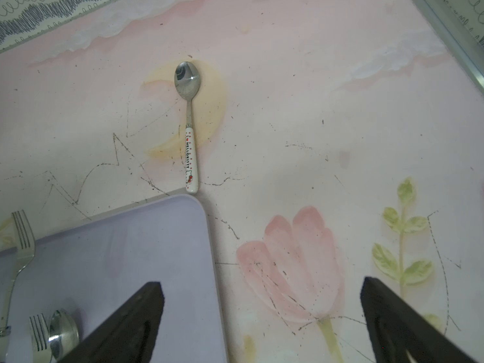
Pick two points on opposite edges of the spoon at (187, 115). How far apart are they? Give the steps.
Real size ≈ 16.7 cm
Edges: (187, 61), (187, 191)
Size in pixels = 191 - 61 = 130 px
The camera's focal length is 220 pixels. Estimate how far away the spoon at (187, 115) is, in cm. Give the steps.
Distance = focal length × real size / size in pixels = 220 × 16.7 / 130 = 28.3 cm
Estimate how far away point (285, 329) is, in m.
0.209
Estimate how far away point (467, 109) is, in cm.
23.6
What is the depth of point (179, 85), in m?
0.296
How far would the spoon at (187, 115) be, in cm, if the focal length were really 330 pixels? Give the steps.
Distance = focal length × real size / size in pixels = 330 × 16.7 / 130 = 42.4 cm
